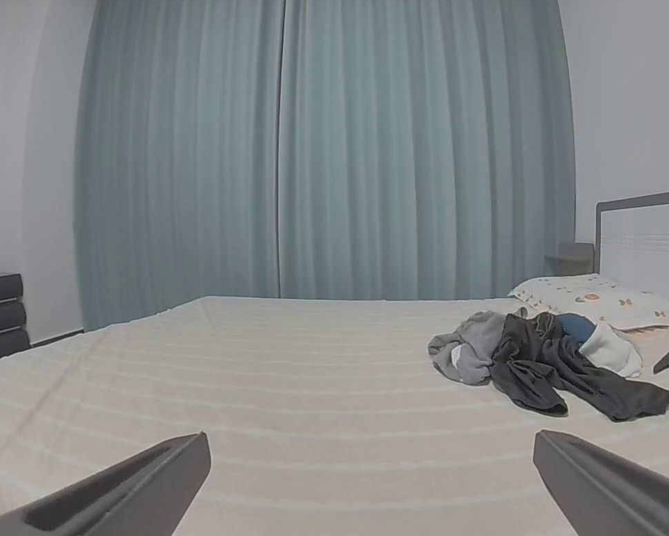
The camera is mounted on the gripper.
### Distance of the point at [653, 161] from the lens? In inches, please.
around 40 inches

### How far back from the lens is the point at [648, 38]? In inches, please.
around 36 inches

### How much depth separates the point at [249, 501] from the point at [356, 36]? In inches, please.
around 58 inches

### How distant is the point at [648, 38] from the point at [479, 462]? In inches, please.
around 64 inches

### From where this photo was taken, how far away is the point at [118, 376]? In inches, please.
around 28 inches

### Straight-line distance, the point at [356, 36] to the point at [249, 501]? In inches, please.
around 87 inches

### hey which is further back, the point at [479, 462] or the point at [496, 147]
the point at [496, 147]

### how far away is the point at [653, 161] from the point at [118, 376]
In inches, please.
around 73 inches

